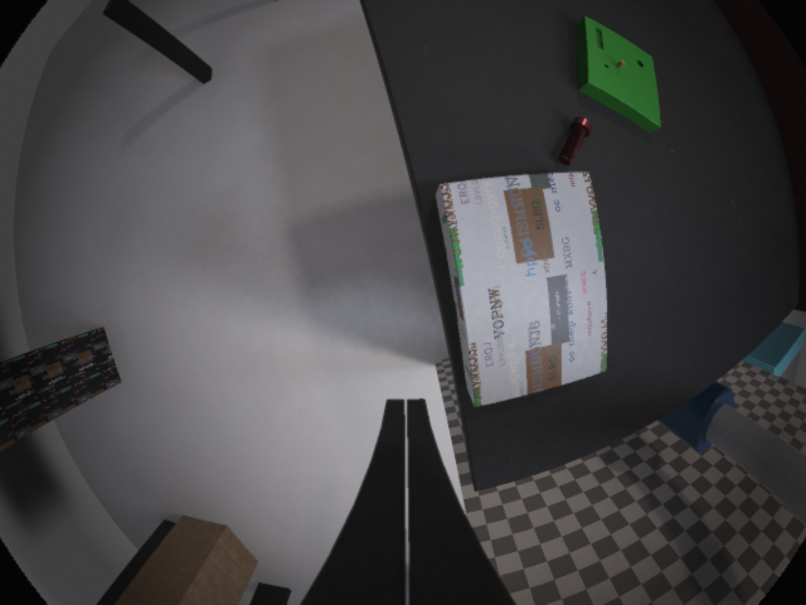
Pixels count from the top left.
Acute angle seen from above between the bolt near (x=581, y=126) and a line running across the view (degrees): 58°
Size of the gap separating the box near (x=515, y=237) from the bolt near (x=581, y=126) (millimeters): 10 millimeters
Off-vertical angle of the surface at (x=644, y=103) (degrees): 90°
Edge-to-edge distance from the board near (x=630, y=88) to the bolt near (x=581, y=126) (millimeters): 35 millimeters
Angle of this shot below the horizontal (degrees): 81°
